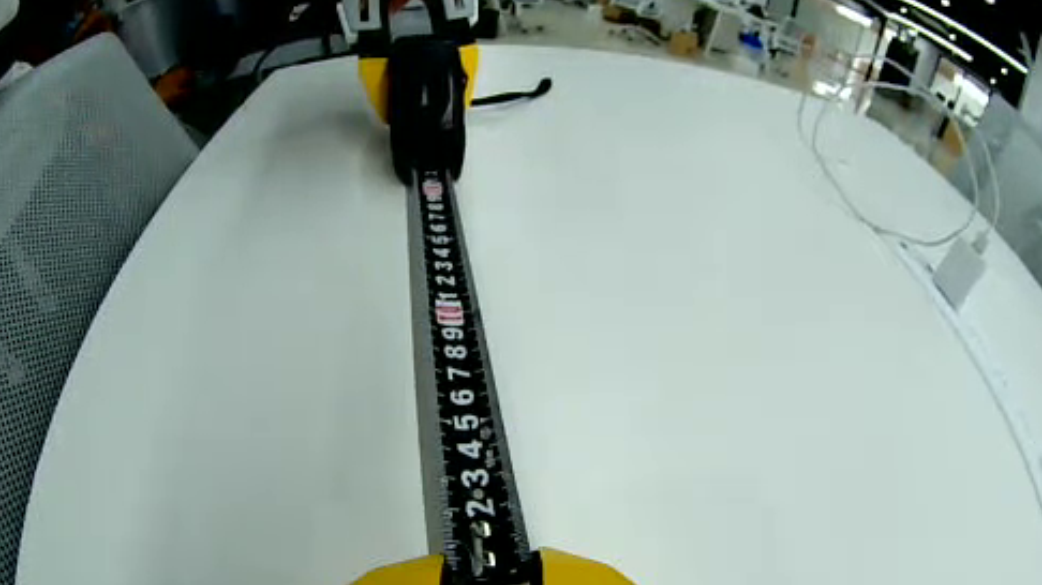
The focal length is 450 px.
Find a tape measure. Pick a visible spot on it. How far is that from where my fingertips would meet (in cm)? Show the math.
Where the fingertips would meet: pixel (507, 536), depth ≈ 12.5 cm
Tape measure: pixel (466, 457), depth ≈ 13.9 cm
Forward = object depth − fingertip depth = 13.9 − 12.5 = 1.4 cm
Right of the fingertips ≈ -1.3 cm
Down from the fingertips ≈ -2.1 cm
Straight-line distance = √(forward² + right² + down²) = √(1.4² + (-1.3)² + (-2.1)²) = 2.8 cm
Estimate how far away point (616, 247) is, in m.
0.237
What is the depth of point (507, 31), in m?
3.260
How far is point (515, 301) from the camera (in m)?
0.206
